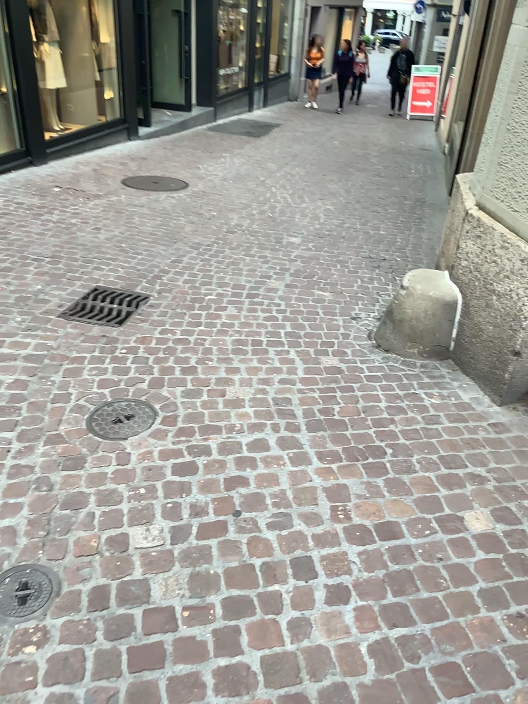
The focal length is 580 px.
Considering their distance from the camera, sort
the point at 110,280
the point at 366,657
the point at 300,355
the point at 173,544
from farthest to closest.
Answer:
1. the point at 110,280
2. the point at 300,355
3. the point at 173,544
4. the point at 366,657

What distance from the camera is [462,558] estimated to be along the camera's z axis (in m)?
1.87

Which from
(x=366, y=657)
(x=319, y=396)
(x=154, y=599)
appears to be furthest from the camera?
(x=319, y=396)

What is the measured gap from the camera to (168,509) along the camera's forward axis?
2039mm

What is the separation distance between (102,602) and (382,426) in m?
1.34

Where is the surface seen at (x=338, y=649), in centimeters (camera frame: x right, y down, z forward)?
(20, 82, 158)

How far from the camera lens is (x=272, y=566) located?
182 cm

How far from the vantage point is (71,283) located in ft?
12.6

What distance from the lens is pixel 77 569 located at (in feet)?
5.89

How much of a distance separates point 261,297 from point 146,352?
993mm

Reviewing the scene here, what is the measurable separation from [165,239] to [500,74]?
109 inches

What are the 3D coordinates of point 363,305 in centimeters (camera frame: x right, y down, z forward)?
(64, -25, 372)

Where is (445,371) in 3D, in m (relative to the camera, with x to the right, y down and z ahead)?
(0.92, 0.14, 2.93)

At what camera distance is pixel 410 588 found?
1.77 metres

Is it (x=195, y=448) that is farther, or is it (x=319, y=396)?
(x=319, y=396)

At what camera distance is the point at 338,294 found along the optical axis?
387cm

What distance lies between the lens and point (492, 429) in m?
2.50

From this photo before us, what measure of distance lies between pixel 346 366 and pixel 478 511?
3.59 ft

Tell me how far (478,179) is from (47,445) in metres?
2.29

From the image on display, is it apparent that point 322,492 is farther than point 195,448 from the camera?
No

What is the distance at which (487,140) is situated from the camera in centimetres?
275

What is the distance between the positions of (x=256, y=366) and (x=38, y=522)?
52.1 inches

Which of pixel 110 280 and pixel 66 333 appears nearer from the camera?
pixel 66 333
